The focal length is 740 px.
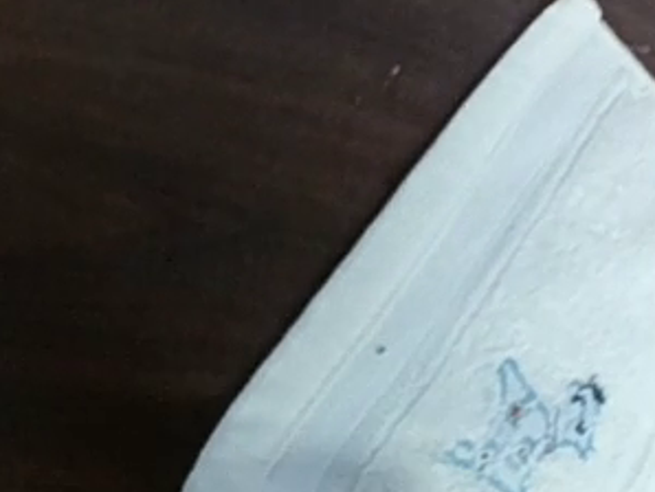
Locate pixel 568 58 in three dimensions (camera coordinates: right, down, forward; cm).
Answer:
(7.0, -5.6, 20.5)

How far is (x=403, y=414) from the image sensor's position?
0.555 ft

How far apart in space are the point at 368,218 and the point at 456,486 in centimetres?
6.8

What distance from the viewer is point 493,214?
18.7 centimetres

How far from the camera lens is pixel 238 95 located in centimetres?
17.4

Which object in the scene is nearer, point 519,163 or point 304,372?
point 304,372

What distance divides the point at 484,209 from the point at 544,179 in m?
0.021

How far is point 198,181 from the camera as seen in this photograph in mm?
168

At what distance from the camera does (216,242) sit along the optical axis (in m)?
0.166

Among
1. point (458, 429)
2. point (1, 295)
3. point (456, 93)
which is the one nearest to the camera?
point (1, 295)

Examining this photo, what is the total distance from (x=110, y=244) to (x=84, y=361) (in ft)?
0.086

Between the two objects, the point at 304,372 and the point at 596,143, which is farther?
the point at 596,143

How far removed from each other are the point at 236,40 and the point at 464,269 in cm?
8.0

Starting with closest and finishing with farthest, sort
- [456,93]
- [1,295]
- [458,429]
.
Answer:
[1,295] → [458,429] → [456,93]

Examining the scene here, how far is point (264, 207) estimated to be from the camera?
0.171 m

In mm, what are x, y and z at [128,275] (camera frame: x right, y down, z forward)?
(-44, 6, 159)

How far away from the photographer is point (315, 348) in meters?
0.167

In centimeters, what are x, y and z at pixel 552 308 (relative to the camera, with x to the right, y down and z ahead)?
(5.9, 1.6, 18.7)

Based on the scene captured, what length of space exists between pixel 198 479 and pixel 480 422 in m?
0.069

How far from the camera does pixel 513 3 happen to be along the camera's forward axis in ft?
0.670

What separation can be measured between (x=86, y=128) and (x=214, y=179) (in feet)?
0.105

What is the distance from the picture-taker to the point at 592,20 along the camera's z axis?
8.32 inches

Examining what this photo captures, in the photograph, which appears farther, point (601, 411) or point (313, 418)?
point (601, 411)
